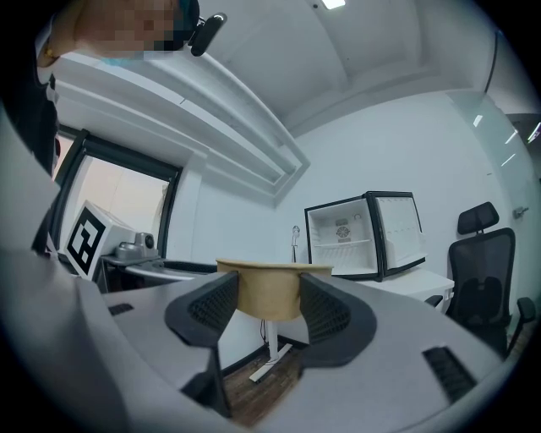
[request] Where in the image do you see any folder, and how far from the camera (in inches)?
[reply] I can't see the folder here.
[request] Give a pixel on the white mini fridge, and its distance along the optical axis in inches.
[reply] (347,237), 33.1 inches
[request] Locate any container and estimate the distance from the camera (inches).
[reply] (269,291), 3.5 inches
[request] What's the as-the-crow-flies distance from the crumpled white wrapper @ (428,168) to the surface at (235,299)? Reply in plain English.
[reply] This image doesn't seem to have a crumpled white wrapper in it.
